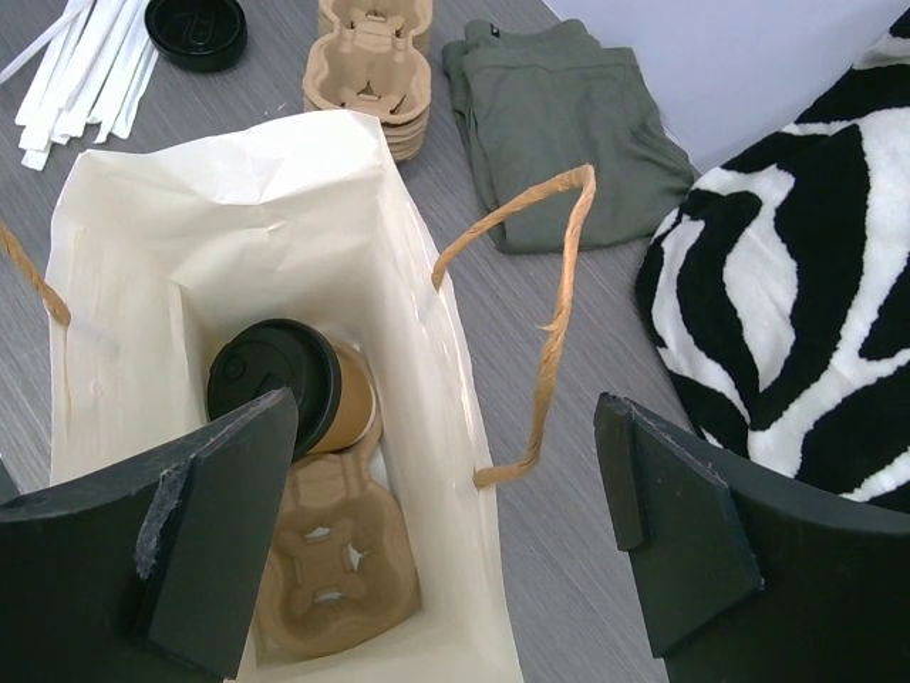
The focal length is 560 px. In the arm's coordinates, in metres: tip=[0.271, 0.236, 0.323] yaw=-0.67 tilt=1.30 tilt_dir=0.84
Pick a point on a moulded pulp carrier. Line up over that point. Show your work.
Moulded pulp carrier: pixel (334, 562)
Spot straight below the gripper: (365, 521)
Error right in the image ≈ -0.018 m
Error up in the image ≈ -0.028 m
Image right, in the arm's axes = (cos(yaw), sin(yaw)) = (cos(-0.67), sin(-0.67)) = (0.784, -0.621)
Image up, in the arm's axes = (-sin(yaw), cos(yaw)) = (0.621, 0.784)
Move = error right × image right + error up × image up = -0.018 × (0.784, -0.621) + (-0.028) × (0.621, 0.784) = (-0.032, -0.011) m
Target = tip + move = (0.271, 0.236) + (-0.032, -0.011) = (0.239, 0.225) m
Distance to move = √((-0.032)² + (-0.011)²) = 0.034 m
Already lined up (within 0.02 m)? 0.034 ≥ 0.02, so no
